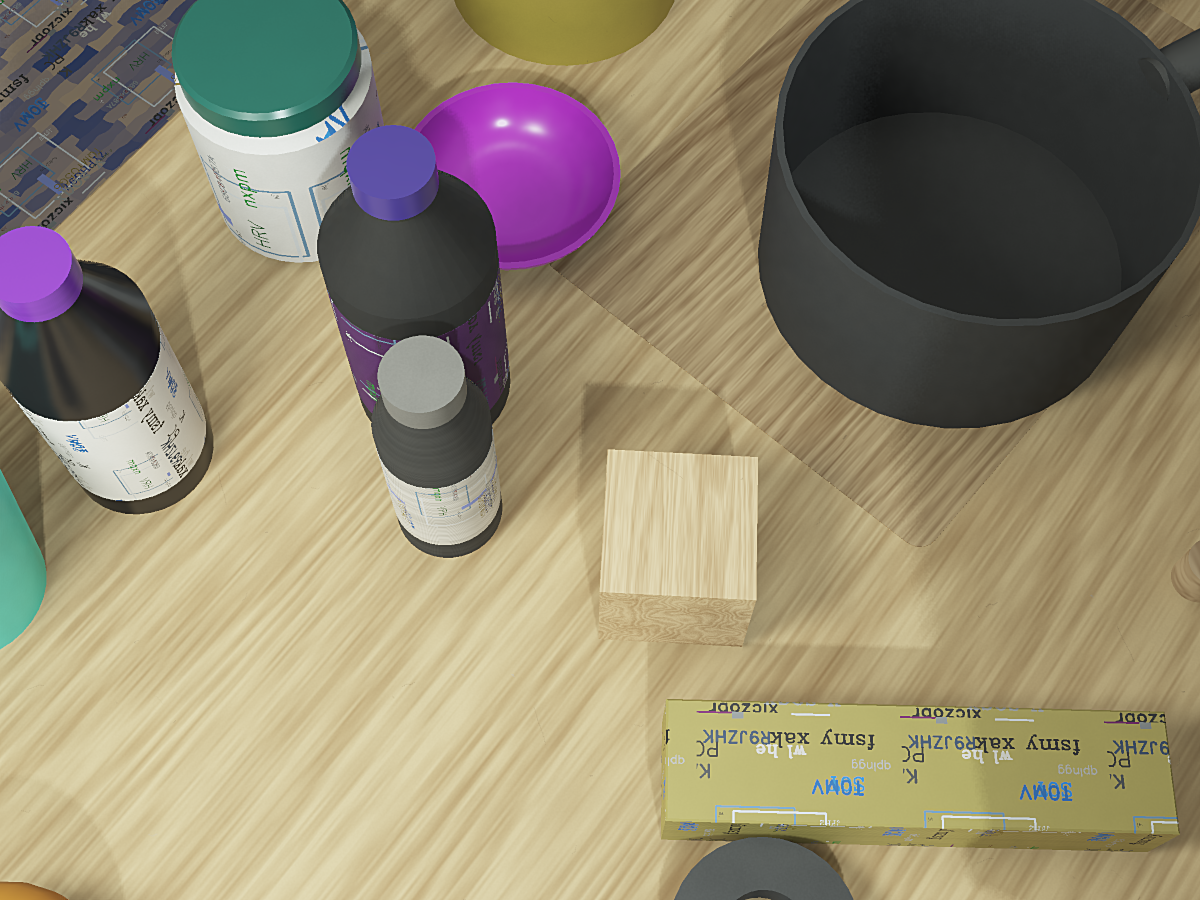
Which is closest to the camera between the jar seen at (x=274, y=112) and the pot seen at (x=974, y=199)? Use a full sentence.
From the camera's viewpoint, the closer of the jar seen at (x=274, y=112) and the pot seen at (x=974, y=199) is the jar.
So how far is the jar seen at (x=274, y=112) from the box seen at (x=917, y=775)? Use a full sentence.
The actual distance between the jar seen at (x=274, y=112) and the box seen at (x=917, y=775) is close to 35 centimetres.
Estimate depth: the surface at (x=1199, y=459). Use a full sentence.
From where the picture was taken, the surface at (x=1199, y=459) is about 66 centimetres away.
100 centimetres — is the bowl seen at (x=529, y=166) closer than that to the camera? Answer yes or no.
Yes
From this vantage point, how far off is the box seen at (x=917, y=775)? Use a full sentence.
The z-distance from the camera to the box seen at (x=917, y=775) is 57 centimetres.
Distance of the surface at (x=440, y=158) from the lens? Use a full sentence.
The depth of the surface at (x=440, y=158) is 71 centimetres.
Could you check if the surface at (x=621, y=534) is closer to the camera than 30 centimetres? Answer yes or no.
No
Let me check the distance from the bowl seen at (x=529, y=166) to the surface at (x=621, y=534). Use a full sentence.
A string stretched from the bowl seen at (x=529, y=166) to the surface at (x=621, y=534) would measure 21 centimetres.
